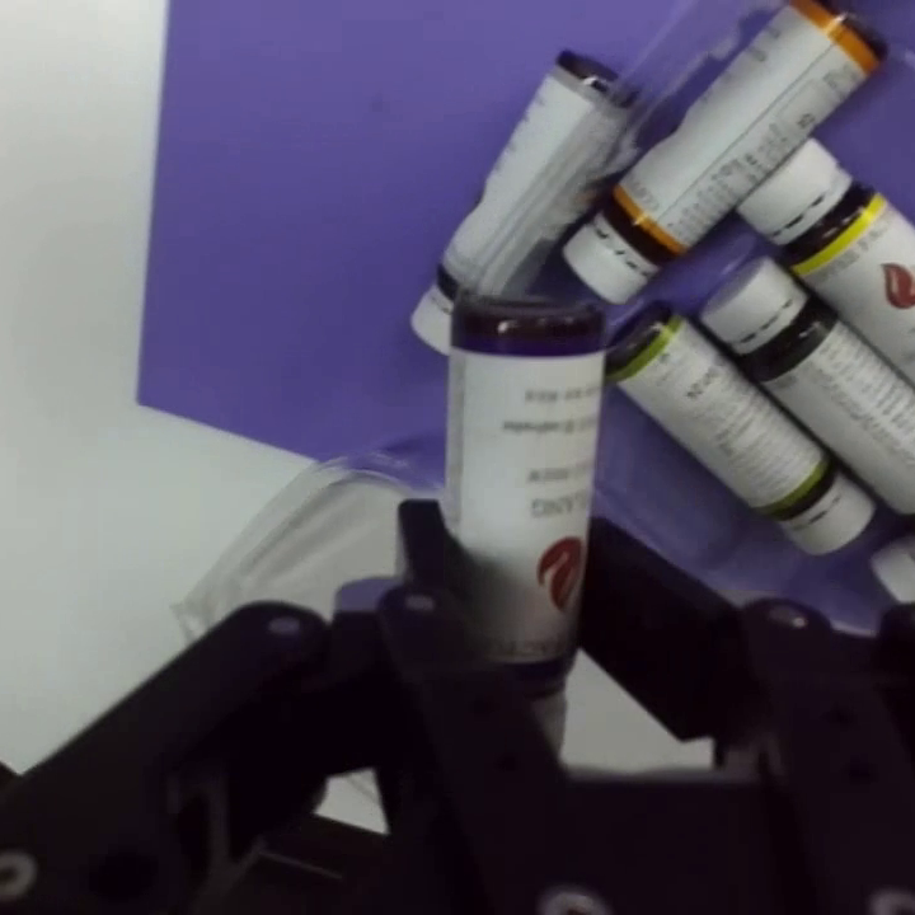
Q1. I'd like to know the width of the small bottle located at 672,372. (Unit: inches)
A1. ~0.9 in.

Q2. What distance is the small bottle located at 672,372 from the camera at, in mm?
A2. ~242 mm.

